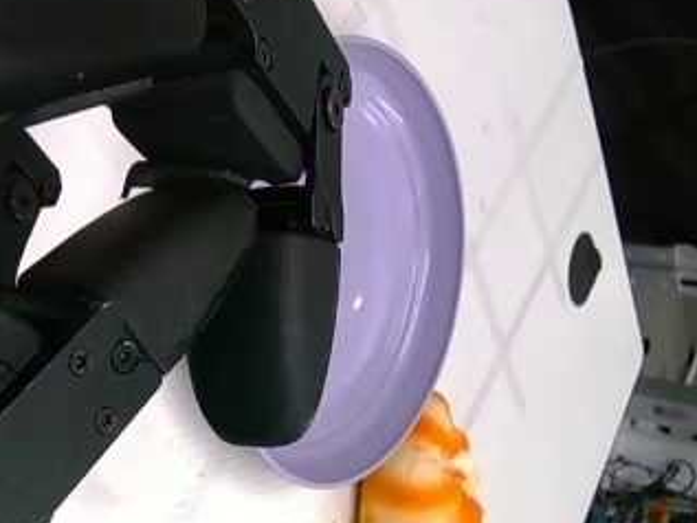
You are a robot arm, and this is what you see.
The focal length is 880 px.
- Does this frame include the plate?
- yes
